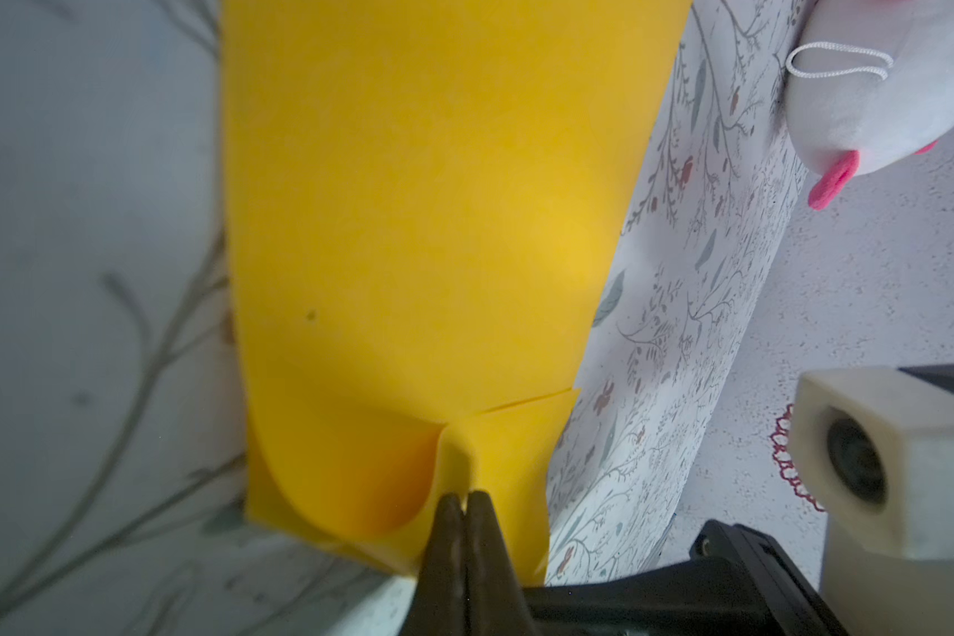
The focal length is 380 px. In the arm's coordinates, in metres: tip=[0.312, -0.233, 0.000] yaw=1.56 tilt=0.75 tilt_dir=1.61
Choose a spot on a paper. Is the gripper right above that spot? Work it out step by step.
Paper: at (427, 199)
Spot straight below the gripper: (452, 504)
Error right in the picture ~ -0.005 m
Error up in the picture ~ 0.073 m
Picture right, in the arm's axes = (cos(yaw), sin(yaw)) = (cos(1.56), sin(1.56)) = (0.011, 1.000)
Picture up, in the arm's axes = (-sin(yaw), cos(yaw)) = (-1.000, 0.011)
Move = error right * picture right + error up * picture up = -0.005 * (0.011, 1.000) + 0.073 * (-1.000, 0.011) = (-0.073, -0.004) m
Goal = tip + move = (0.312, -0.233) + (-0.073, -0.004) = (0.239, -0.237) m
Distance to move = sqrt((-0.073)**2 + (-0.004)**2) = 0.073 m
Lined up (within 0.02 m)? 0.073 >= 0.02, so no
